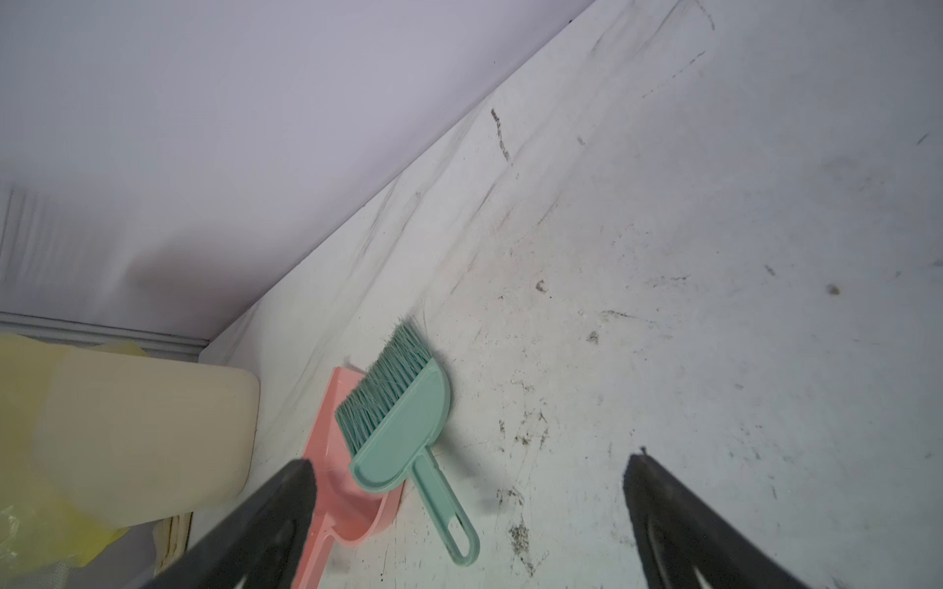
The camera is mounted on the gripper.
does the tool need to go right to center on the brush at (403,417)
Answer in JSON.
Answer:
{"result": false}
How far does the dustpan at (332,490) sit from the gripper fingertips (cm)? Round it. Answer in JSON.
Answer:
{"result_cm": 33}
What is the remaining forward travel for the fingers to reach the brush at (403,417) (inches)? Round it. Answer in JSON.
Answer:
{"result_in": 6}
